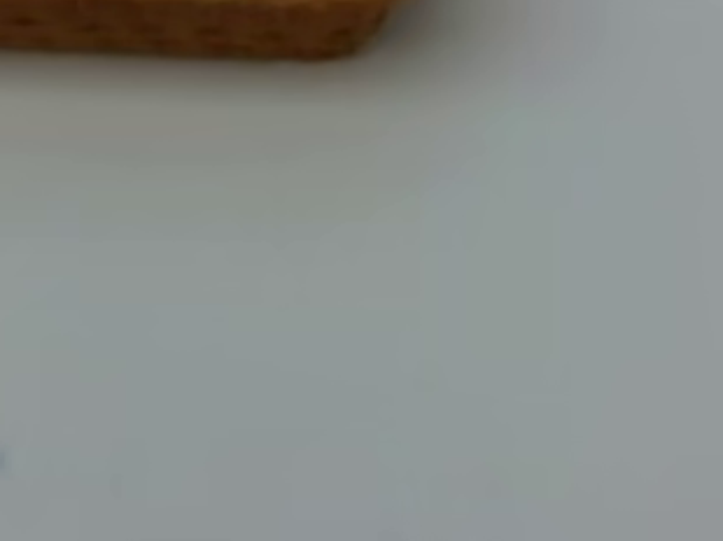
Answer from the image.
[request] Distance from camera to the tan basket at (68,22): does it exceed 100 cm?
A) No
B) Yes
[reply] A
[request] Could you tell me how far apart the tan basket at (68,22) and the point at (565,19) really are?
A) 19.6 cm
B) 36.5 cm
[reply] A
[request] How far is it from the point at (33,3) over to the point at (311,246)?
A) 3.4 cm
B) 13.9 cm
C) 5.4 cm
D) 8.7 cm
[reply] B
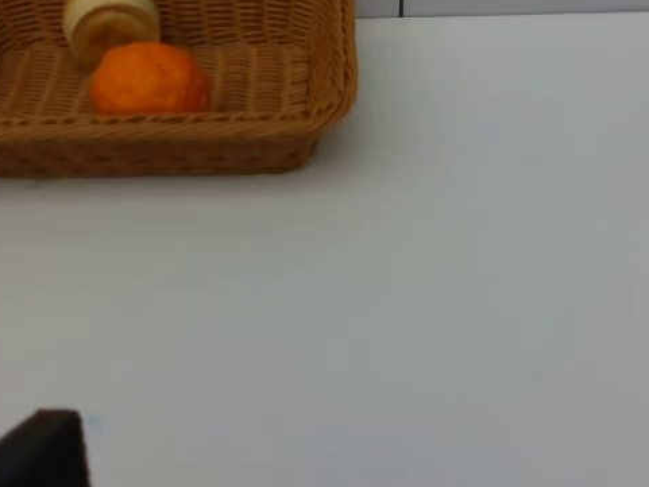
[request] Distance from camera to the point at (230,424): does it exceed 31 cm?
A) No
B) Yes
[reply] B
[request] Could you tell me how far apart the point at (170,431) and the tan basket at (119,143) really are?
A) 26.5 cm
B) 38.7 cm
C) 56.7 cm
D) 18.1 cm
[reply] D
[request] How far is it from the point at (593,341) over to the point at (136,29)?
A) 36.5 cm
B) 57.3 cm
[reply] A
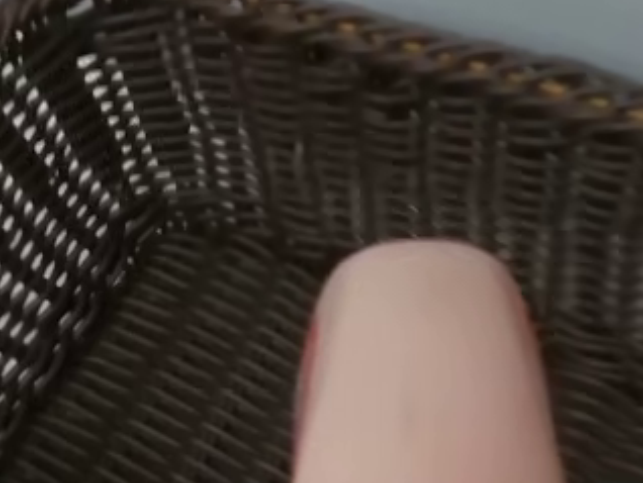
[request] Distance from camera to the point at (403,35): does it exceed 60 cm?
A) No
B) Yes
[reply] A
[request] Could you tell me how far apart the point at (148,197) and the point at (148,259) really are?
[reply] 2.1 cm
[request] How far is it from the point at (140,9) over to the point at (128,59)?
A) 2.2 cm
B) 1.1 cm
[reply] A
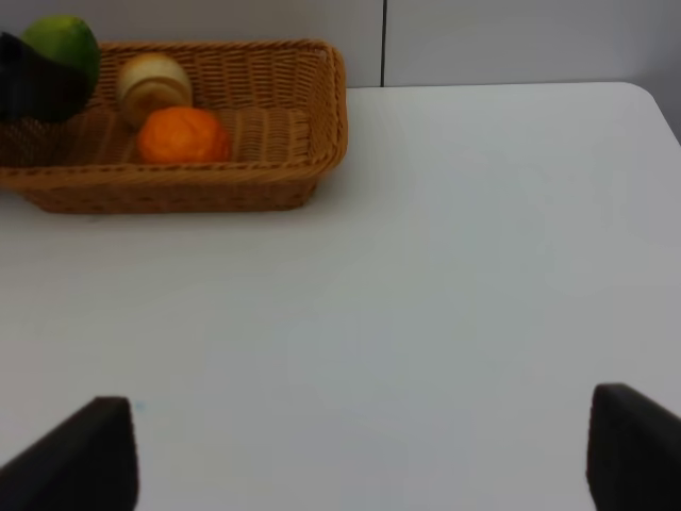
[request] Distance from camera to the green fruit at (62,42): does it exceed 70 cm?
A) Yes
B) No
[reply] B
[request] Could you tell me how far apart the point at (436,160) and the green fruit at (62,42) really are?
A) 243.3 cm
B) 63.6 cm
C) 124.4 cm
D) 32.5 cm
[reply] D
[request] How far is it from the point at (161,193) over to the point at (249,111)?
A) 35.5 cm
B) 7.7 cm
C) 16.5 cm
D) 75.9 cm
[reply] C
